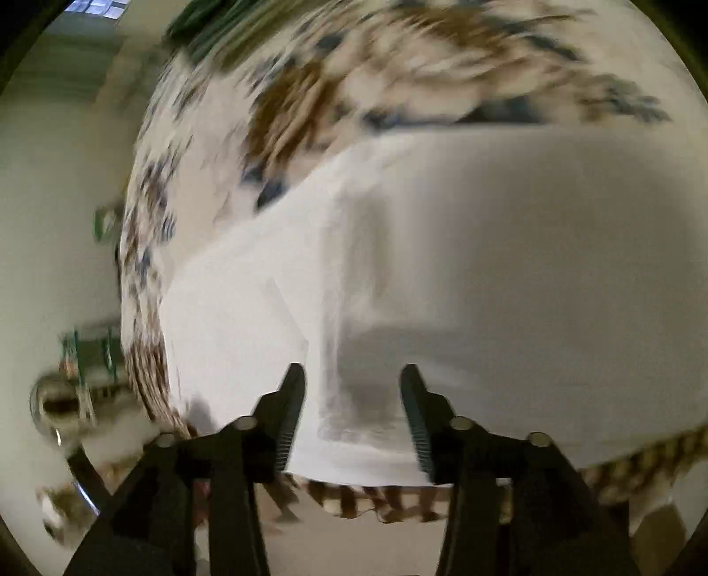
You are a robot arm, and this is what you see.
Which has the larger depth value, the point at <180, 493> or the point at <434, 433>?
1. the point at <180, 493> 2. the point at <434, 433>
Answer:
2. the point at <434, 433>
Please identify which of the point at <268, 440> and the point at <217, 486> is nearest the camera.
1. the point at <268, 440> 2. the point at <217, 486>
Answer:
2. the point at <217, 486>
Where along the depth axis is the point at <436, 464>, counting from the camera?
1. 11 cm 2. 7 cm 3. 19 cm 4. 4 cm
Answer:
2. 7 cm
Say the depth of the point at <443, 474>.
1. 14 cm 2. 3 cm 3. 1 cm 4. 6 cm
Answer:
4. 6 cm
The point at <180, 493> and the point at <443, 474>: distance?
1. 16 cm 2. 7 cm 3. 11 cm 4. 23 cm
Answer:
2. 7 cm
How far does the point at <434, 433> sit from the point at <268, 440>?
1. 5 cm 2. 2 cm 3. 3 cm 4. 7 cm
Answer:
1. 5 cm
